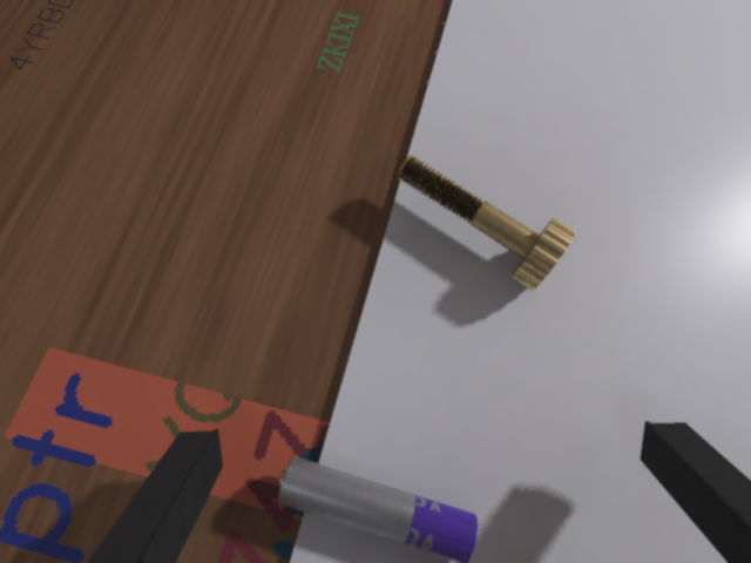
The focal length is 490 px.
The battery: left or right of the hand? left
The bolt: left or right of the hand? right
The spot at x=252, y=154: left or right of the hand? left
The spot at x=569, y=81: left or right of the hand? right
